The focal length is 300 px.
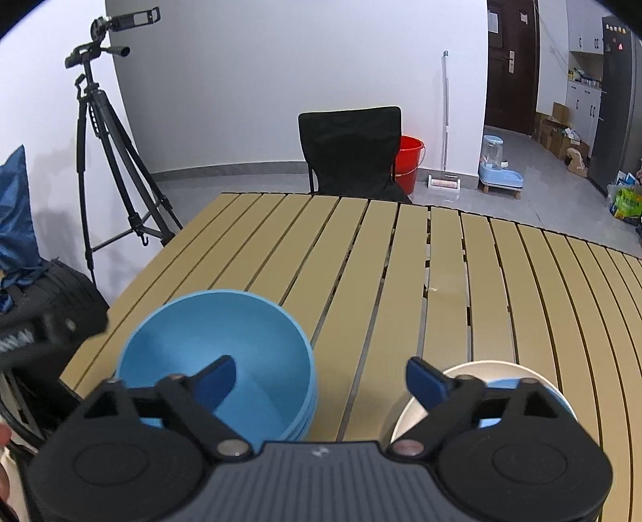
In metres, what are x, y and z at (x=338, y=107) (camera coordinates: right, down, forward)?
(0.090, -1.055, 1.466)

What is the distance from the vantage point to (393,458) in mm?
52

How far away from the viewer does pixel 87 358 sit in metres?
0.319

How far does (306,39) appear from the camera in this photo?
3.930 ft

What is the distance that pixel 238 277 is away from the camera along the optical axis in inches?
16.12

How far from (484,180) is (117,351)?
5.984 feet

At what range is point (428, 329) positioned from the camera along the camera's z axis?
0.319 metres

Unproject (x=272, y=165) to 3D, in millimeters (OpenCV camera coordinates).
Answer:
(-335, -848, 1861)

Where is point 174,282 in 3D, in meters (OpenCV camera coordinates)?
(-0.227, -0.014, 0.418)

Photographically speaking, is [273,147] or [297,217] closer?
[297,217]

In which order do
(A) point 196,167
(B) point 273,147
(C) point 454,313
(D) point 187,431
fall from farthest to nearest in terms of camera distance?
(A) point 196,167, (B) point 273,147, (C) point 454,313, (D) point 187,431

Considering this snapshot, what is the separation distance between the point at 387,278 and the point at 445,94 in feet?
4.714

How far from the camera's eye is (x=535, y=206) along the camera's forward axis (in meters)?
1.415

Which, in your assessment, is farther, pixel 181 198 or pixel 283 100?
pixel 181 198

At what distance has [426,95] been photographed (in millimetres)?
1266

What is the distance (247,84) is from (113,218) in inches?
49.35

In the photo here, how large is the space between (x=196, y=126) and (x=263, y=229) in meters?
1.846

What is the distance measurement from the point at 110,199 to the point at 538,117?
4.138m

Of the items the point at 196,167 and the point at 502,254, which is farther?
the point at 196,167

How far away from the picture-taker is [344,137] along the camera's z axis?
86.6 centimetres

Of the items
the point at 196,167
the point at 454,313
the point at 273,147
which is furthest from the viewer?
the point at 196,167

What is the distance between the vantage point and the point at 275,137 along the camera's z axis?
5.617ft

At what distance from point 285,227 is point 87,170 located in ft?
2.415
